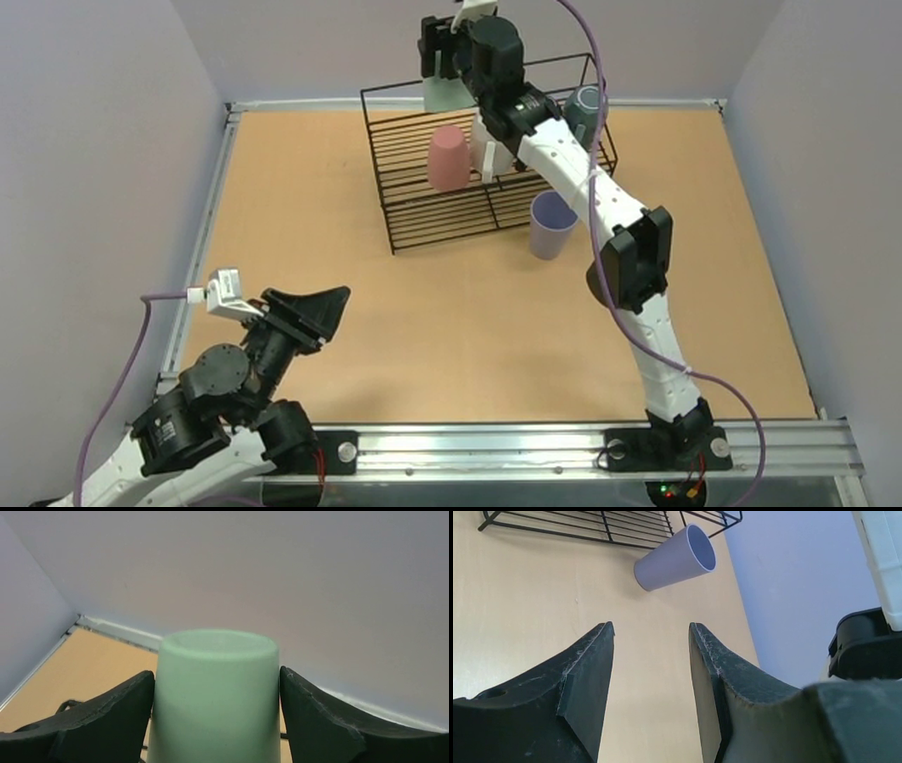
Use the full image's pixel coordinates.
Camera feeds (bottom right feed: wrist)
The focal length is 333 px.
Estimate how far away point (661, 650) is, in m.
0.573
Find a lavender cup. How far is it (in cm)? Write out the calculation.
Position in the image: (675, 560)
Opposite edges: (633, 570), (711, 544)
Size in the image = √((711 − 633)² + (570 − 544)²) = 82 px
Actual size ≈ 14.3 cm
Depth = focal length × actual size / size in the image = 333 × 14.3 / 82 = 58.1 cm
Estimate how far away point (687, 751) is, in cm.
53.4
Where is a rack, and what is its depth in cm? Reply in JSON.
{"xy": [561, 512], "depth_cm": 49.3}
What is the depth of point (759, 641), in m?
0.935
